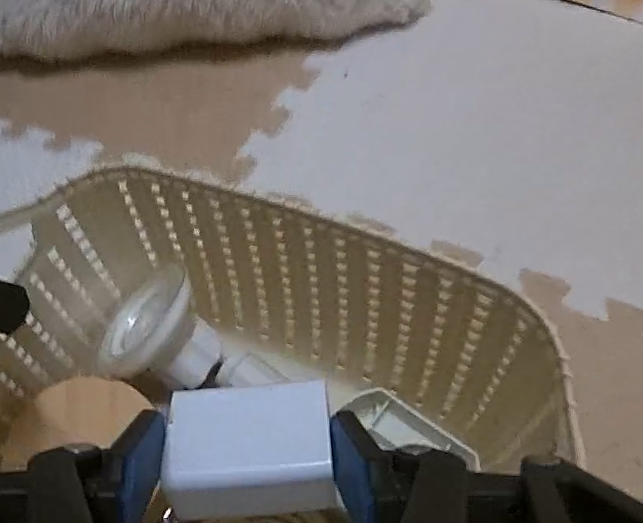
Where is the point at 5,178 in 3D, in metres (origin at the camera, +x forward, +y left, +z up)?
(0.345, 0.204, 0.056)

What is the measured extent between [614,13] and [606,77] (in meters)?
0.10

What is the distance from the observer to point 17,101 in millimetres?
395

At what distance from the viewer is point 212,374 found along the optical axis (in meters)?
0.23

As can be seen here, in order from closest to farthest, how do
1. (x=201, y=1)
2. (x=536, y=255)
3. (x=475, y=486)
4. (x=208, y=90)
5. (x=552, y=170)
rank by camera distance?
(x=475, y=486) → (x=536, y=255) → (x=552, y=170) → (x=201, y=1) → (x=208, y=90)

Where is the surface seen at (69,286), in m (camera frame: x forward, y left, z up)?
(0.223, 0.101, -0.010)

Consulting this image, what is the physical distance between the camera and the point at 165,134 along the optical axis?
1.170ft

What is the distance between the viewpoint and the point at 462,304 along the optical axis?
180mm

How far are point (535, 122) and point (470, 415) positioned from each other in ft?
0.68

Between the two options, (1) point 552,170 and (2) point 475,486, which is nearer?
(2) point 475,486

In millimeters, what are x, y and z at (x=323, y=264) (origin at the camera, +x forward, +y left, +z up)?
(201, -1, -1)

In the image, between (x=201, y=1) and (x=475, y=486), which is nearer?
(x=475, y=486)

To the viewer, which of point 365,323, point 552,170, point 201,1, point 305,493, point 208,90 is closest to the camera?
point 305,493

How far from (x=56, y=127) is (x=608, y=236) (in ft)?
1.16

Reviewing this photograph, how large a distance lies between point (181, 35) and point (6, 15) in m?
0.14

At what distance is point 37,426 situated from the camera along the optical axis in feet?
0.66

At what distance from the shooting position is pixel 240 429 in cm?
13.8

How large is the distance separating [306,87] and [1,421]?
273 mm

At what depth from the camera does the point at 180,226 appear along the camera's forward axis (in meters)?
0.22

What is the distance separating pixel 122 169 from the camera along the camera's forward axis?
0.674 ft

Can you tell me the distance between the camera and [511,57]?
38.7 cm

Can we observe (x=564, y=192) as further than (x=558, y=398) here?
Yes

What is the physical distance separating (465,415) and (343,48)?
11.02 inches
